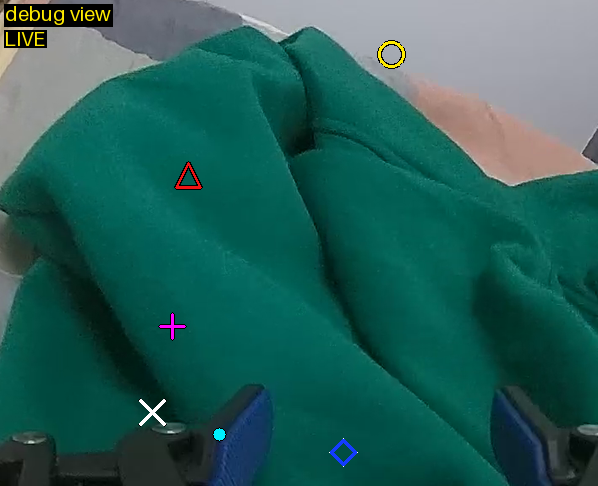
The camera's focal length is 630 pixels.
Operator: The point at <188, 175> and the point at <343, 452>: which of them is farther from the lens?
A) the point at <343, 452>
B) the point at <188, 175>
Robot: B
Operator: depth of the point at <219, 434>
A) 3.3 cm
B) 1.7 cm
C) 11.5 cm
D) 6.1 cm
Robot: C
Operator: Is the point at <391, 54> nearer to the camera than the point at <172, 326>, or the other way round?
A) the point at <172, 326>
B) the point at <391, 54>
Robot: A
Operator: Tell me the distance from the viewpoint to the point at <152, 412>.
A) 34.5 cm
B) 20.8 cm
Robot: B
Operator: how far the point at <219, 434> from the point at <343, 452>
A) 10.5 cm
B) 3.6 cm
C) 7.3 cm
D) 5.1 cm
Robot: C
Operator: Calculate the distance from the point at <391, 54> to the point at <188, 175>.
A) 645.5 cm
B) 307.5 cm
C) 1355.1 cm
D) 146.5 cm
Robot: D
